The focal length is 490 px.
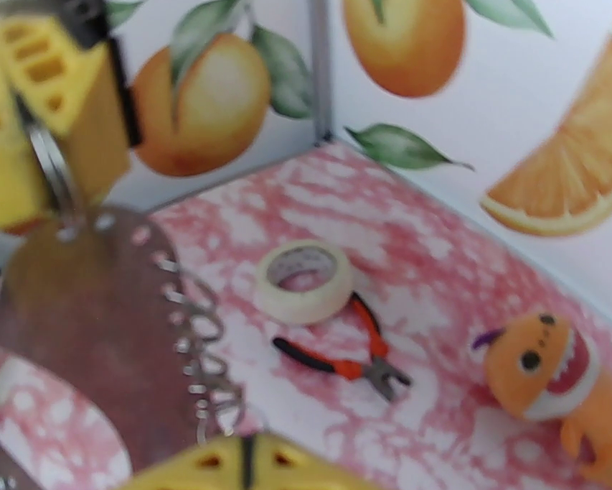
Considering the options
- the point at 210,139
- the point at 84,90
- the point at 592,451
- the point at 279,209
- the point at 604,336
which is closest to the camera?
the point at 84,90

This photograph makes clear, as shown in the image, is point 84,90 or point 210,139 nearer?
point 84,90

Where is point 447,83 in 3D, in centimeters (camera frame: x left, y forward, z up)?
(-21.6, 66.5, 23.6)

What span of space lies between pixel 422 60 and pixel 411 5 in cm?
8.9

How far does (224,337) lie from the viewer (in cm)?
54.6

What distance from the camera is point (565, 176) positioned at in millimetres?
554

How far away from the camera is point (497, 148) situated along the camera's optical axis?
25.09 inches

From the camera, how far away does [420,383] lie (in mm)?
492

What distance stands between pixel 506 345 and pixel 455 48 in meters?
0.422

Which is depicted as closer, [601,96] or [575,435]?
[575,435]

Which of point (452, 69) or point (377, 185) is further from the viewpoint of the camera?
point (377, 185)

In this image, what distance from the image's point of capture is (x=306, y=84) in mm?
902

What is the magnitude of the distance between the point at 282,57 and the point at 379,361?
590mm

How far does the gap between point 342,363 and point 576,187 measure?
1.232 feet

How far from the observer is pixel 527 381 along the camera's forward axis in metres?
0.398

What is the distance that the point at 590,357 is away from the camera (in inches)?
15.65

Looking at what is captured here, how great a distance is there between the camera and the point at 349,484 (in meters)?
0.069

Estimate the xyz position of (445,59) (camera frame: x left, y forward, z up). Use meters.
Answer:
(-0.212, 0.647, 0.269)

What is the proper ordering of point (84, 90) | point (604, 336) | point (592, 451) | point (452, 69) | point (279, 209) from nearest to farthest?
point (84, 90) < point (592, 451) < point (604, 336) < point (452, 69) < point (279, 209)

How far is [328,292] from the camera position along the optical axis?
0.540 metres

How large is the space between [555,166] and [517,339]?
0.269 m

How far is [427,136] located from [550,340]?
437mm

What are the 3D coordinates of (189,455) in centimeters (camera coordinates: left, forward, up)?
(1.9, 7.6, -3.7)
